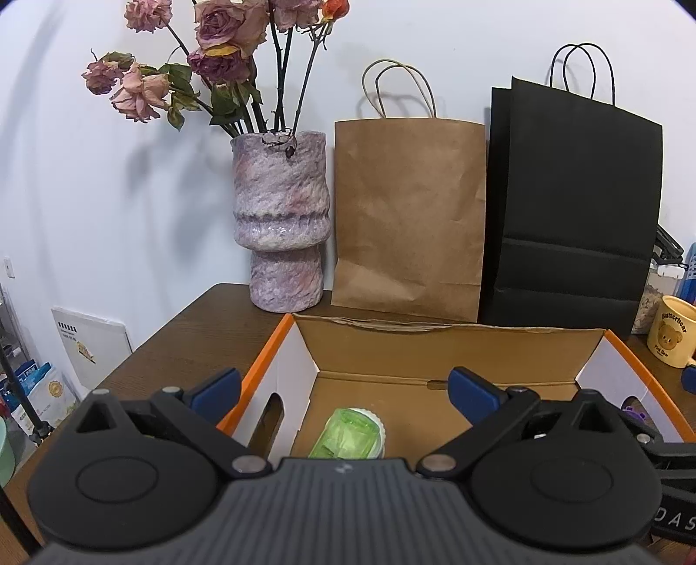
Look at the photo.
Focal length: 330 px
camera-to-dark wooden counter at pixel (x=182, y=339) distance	37.2 centimetres
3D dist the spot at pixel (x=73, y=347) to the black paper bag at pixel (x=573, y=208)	130.2 centimetres
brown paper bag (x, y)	(x=409, y=208)
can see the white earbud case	0
